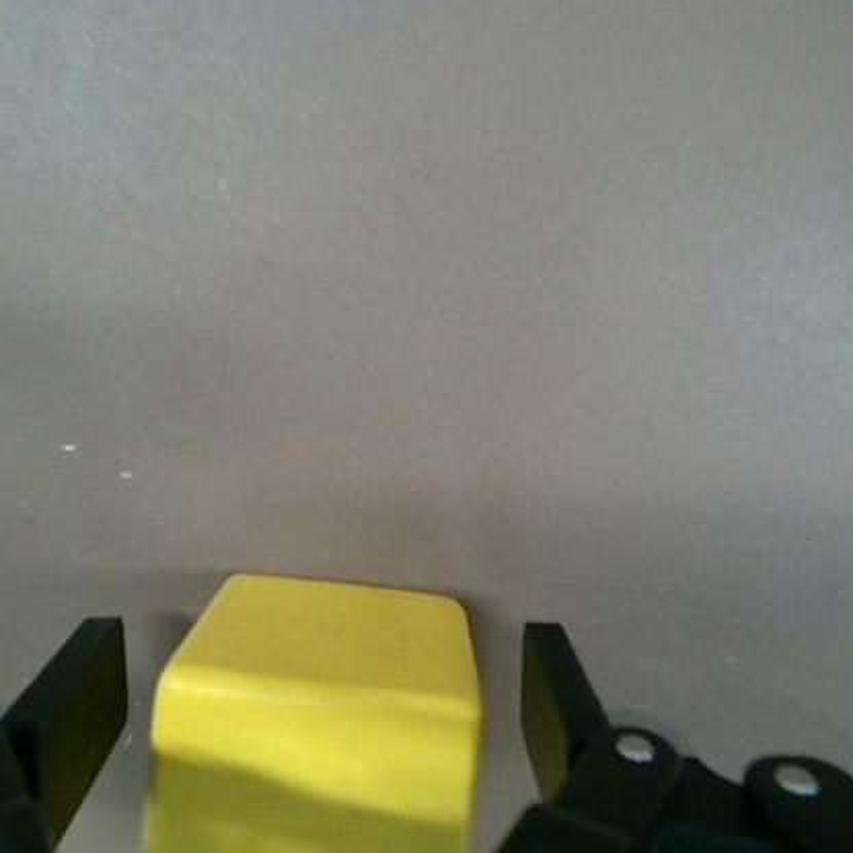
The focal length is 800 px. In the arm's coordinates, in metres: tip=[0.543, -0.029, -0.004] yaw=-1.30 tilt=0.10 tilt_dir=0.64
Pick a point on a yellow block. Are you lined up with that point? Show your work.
Yellow block: at (321, 710)
Going straight down, the gripper lands at: (330, 652)
Error right in the image ≈ 0.003 m
Error up in the image ≈ 0.010 m (as if seen from straight overhead; perspective puts the point's pixel below the landing spot)
Image right, in the arm's axes = (cos(yaw), sin(yaw)) = (cos(-1.30), sin(-1.30)) = (0.267, -0.964)
Image up, in the arm's axes = (-sin(yaw), cos(yaw)) = (0.964, 0.267)
Move = error right × image right + error up × image up = 0.003 × (0.267, -0.964) + 0.010 × (0.964, 0.267) = (0.010, 0.000) m
Goal = tip + move = (0.543, -0.029) + (0.010, 0.000) = (0.553, -0.029) m
Length of the move = √(0.010² + 0.000²) = 0.010 m
Lined up (within 0.02 m)? 0.010 < 0.02, so yes
